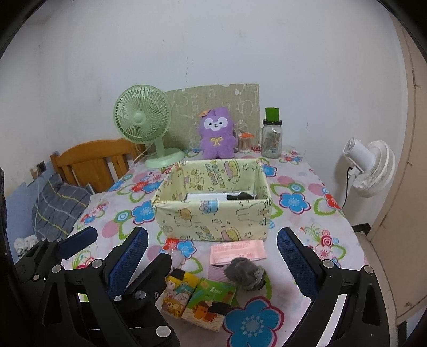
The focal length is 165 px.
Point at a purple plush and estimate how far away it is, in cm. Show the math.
Pixel: (217, 133)
Opposite edges: (199, 134), (233, 131)
Apparent size = sqrt((233 - 199)^2 + (134 - 131)^2) = 34 px
Physical size: about 12.9 cm
Distance from the camera = focal length * physical size / apparent size = 165 * 12.9 / 34 = 62.6 cm
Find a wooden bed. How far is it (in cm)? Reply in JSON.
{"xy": [93, 162], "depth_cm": 82.3}
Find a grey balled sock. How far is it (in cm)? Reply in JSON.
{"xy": [244, 272], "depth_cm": 18.7}
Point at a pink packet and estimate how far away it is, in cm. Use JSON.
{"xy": [237, 251], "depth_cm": 25.4}
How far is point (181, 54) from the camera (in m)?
0.528
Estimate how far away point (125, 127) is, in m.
0.499
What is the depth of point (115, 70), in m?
0.564
